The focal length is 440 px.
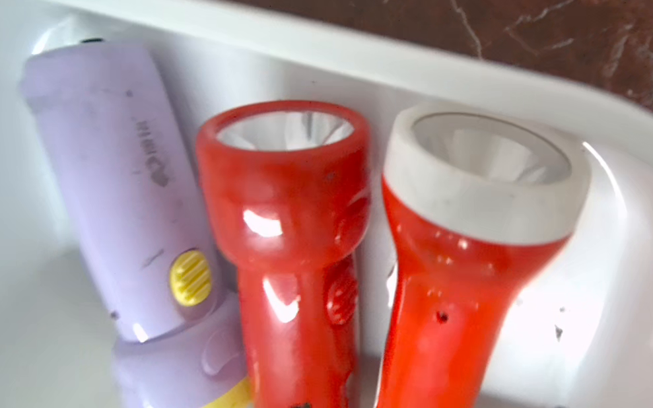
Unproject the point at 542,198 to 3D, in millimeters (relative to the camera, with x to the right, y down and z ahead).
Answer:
(44, -1, 84)

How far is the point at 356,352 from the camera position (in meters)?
0.153

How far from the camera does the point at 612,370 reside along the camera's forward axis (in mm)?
134

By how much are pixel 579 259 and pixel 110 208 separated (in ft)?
0.474

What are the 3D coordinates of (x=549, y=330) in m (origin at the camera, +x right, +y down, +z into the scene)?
(0.074, 0.039, 0.138)

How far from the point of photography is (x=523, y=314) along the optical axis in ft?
0.459

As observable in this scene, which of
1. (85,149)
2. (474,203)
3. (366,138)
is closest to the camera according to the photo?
(474,203)

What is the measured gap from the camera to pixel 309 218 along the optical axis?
0.379 feet

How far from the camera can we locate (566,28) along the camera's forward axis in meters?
0.106

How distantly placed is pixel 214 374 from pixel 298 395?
32mm

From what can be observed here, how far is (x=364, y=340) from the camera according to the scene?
0.570 feet

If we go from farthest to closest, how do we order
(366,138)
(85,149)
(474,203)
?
(85,149) > (366,138) > (474,203)

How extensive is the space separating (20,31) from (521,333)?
0.207 m

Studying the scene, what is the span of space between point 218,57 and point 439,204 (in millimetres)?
99

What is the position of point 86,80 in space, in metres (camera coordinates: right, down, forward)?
(-0.068, -0.035, 0.148)

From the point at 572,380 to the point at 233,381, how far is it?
0.380 ft

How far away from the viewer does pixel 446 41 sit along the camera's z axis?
122 millimetres

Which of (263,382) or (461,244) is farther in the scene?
(263,382)

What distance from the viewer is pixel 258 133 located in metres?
0.129

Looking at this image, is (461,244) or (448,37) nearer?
(461,244)

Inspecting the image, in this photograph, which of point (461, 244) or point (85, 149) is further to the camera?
point (85, 149)

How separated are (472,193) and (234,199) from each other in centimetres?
6.0

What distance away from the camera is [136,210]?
15.5 cm
